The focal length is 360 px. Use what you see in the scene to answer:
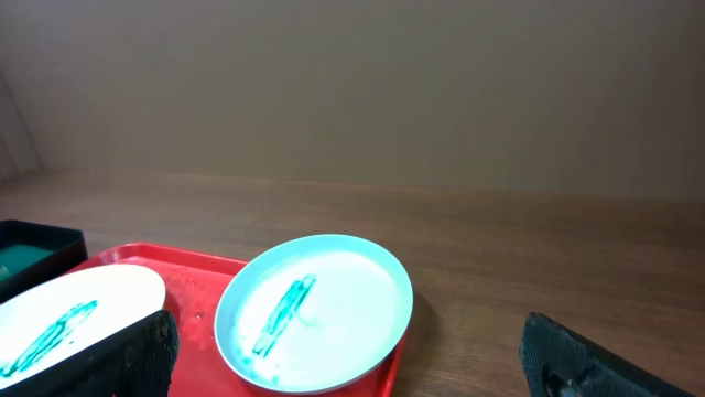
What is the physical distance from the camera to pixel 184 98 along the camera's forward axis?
0.688 meters

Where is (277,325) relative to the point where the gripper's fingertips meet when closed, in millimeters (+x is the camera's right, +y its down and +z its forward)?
(-68, 86, 241)

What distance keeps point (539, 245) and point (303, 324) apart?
310mm

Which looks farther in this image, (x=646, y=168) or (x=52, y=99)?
(x=52, y=99)

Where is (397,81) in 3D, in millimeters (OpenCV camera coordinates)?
(76, -183, 564)

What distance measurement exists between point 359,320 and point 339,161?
1.209 ft

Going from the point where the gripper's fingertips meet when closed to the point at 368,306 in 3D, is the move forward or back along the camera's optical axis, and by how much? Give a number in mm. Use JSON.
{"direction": "forward", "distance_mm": 250}

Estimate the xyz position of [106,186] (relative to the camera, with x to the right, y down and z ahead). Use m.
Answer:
(-0.504, -0.021, 0.736)

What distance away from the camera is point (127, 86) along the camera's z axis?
714 millimetres

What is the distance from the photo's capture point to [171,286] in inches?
16.32

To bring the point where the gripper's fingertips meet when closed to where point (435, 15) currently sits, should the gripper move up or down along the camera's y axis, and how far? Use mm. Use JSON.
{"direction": "up", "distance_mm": 294}

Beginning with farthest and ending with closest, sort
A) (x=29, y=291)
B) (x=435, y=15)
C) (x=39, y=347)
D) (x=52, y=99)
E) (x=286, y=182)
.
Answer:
(x=52, y=99), (x=286, y=182), (x=435, y=15), (x=29, y=291), (x=39, y=347)

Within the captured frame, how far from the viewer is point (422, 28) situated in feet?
1.709

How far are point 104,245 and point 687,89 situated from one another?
830 millimetres

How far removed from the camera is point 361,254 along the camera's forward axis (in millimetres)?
394

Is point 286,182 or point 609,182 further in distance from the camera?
point 286,182

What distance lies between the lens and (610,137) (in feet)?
1.684

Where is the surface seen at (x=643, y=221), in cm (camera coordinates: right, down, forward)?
(40.3, 3.3, 48.4)

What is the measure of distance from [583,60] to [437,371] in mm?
453

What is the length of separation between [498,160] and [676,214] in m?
0.246

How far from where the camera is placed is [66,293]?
0.395 metres

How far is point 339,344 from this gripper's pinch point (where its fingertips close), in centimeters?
23.7

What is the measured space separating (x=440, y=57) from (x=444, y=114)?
0.278ft

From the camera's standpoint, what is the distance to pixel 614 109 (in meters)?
0.497

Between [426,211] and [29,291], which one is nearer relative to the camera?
[29,291]

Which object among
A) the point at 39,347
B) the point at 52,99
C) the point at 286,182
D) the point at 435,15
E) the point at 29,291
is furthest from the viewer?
the point at 52,99

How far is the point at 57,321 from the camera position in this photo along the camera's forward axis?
366mm
